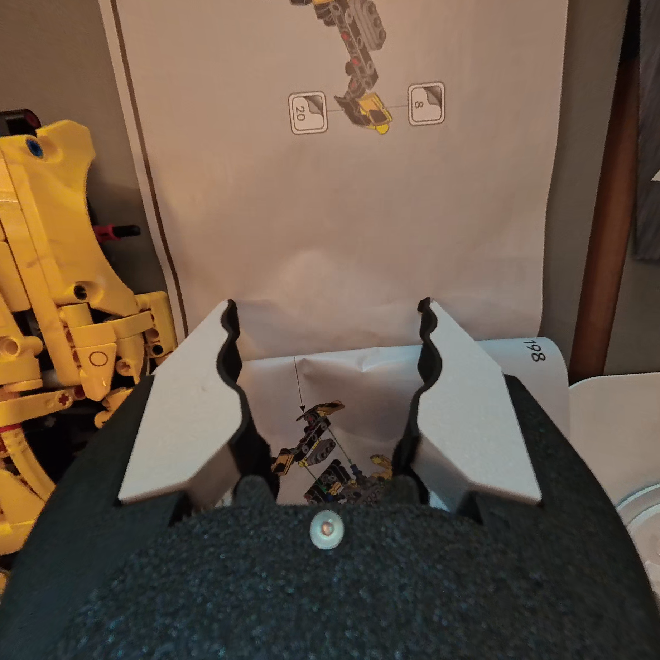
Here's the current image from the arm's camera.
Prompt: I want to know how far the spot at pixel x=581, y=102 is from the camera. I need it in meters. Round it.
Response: ~0.13 m

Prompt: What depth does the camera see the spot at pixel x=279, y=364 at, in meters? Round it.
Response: ~0.15 m

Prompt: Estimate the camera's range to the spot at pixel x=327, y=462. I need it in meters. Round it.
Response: ~0.16 m

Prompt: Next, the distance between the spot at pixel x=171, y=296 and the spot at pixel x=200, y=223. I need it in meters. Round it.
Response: ~0.04 m

